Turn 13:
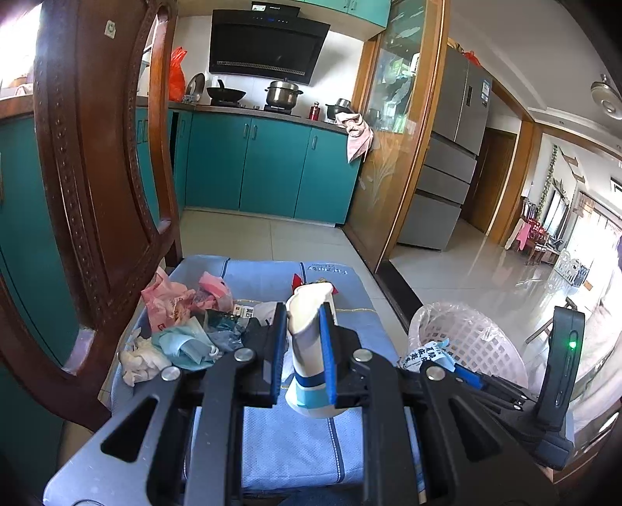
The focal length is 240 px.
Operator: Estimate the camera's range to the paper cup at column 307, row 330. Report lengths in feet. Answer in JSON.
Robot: {"result_ft": 0.4}
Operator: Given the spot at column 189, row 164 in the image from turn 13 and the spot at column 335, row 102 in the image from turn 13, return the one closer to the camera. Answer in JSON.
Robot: {"result": "spot at column 189, row 164 in the image from turn 13"}
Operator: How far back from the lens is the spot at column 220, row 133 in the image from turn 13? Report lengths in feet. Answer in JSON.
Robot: {"result_ft": 4.6}
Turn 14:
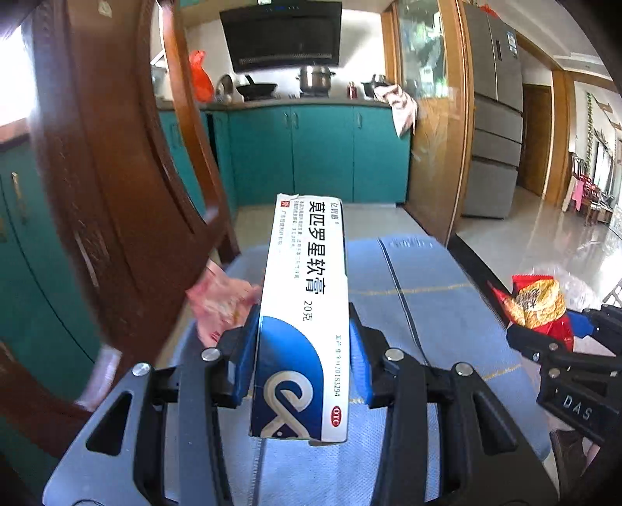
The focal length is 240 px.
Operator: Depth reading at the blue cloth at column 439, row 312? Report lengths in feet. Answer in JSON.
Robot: {"result_ft": 0.9}
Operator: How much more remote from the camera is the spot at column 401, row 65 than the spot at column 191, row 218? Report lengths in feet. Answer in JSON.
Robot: {"result_ft": 3.5}
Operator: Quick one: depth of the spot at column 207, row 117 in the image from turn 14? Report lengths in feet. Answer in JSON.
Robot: {"result_ft": 3.4}
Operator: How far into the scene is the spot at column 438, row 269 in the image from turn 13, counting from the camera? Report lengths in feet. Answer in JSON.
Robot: {"result_ft": 5.6}
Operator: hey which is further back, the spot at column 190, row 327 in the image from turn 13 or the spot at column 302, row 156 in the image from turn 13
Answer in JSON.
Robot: {"result": "spot at column 302, row 156 in the image from turn 13"}
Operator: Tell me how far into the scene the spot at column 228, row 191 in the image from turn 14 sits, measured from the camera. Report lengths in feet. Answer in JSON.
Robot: {"result_ft": 4.7}
